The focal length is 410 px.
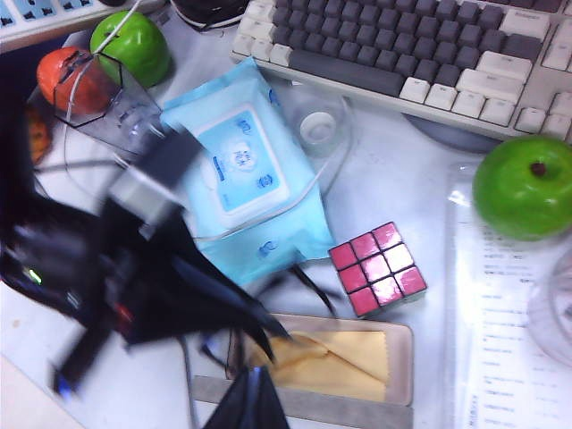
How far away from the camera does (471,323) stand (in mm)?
331

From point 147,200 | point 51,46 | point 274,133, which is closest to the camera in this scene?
point 147,200

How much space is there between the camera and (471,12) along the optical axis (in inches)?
13.98

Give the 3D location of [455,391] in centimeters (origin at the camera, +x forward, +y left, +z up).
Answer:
(32.3, -13.0, -14.1)

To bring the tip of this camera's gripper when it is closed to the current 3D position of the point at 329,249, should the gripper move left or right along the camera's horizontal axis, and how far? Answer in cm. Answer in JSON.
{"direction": "right", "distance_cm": 4.0}

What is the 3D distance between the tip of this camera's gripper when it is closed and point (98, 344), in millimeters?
161

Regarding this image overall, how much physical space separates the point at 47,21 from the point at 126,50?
94 mm

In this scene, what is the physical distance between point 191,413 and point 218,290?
183 millimetres

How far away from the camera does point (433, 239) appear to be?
1.186 feet

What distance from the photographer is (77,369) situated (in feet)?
0.676

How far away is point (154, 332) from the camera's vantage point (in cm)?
24.8

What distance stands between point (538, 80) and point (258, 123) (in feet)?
0.794

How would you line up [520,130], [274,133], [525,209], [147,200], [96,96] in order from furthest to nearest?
[96,96]
[274,133]
[520,130]
[525,209]
[147,200]

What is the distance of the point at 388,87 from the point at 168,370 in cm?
34.1

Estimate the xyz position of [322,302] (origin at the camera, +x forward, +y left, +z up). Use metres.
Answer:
(0.374, -0.029, -0.082)

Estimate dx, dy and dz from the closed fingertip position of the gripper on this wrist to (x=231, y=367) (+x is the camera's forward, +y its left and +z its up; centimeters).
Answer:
(28.3, 4.6, -10.7)

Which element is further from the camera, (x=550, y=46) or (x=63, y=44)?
(x=63, y=44)

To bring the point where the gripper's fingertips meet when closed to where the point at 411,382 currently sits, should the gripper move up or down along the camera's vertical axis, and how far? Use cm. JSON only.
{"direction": "down", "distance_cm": 10.2}

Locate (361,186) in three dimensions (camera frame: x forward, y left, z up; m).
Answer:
(0.394, -0.068, 0.026)

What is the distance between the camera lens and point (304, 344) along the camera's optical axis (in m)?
0.365

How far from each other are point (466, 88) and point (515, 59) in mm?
44

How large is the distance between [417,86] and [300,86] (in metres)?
0.130

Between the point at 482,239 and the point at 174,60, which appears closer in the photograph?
the point at 482,239

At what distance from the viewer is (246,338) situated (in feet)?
1.254

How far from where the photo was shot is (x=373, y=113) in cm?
41.1

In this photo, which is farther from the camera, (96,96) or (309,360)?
(96,96)

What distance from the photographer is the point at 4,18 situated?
16.58 inches
